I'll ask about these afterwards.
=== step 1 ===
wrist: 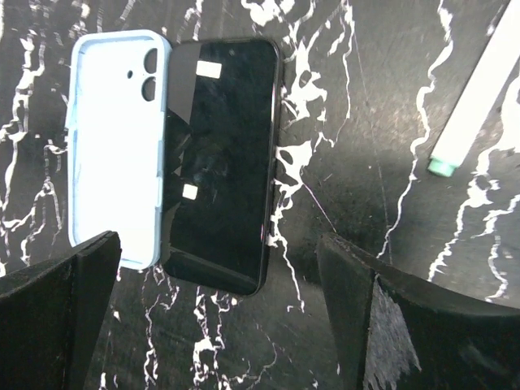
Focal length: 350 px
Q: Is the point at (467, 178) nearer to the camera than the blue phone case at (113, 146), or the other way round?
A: The point at (467, 178) is closer to the camera.
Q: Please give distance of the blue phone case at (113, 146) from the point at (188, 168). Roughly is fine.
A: The distance is about 6 cm.
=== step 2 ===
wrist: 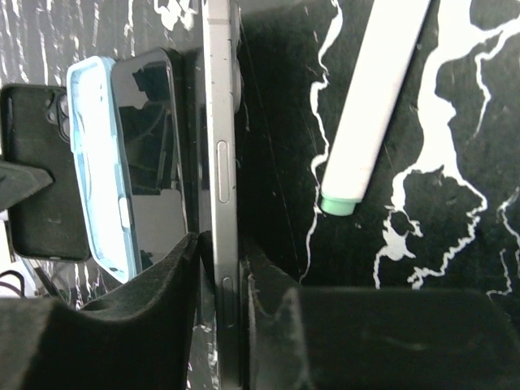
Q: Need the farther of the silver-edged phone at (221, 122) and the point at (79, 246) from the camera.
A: Probably the point at (79, 246).
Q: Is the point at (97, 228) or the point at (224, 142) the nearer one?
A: The point at (224, 142) is nearer.
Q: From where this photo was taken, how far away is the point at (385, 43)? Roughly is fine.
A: Approximately 9 cm.
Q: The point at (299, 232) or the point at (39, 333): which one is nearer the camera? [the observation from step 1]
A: That would be the point at (39, 333).
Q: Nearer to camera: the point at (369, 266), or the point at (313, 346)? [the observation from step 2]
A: Closer: the point at (313, 346)
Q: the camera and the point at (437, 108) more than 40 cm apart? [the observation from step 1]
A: No.
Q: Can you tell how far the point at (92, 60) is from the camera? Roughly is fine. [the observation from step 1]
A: About 24 cm.
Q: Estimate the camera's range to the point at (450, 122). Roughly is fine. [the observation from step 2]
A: 9 cm or so.
